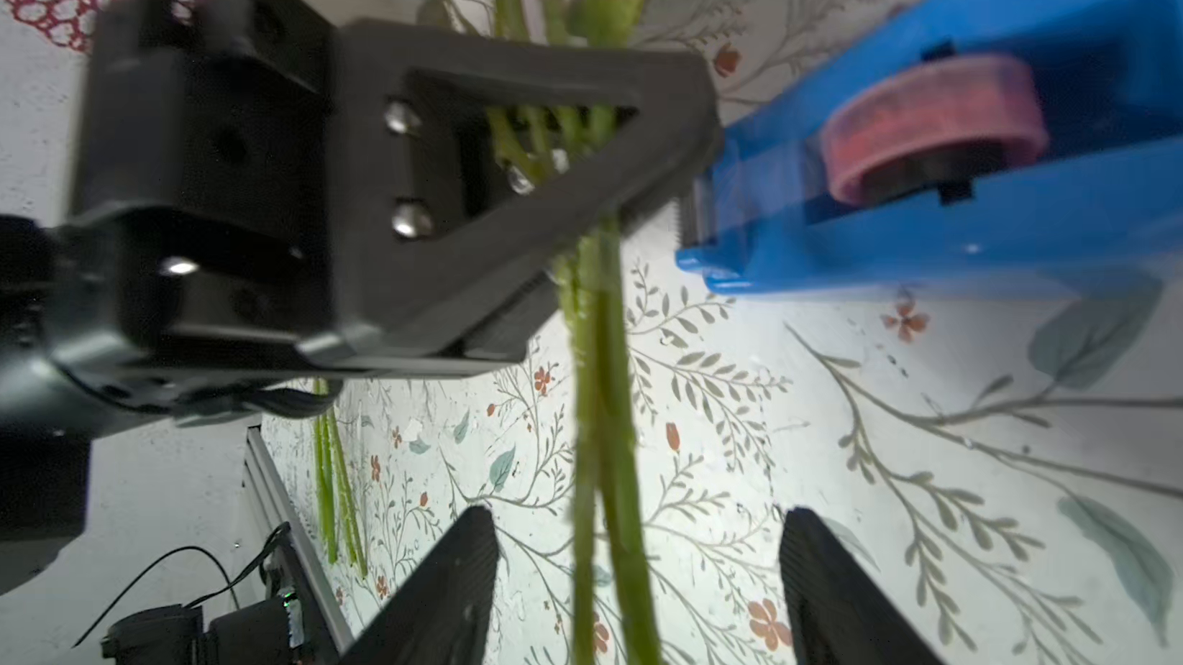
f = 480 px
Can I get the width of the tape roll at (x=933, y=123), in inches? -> About 0.8 in
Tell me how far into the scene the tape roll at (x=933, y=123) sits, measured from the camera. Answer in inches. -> About 3.3 in
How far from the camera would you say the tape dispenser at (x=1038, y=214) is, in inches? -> About 3.2 in
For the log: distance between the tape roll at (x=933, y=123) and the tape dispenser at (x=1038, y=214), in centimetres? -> About 2.2 cm
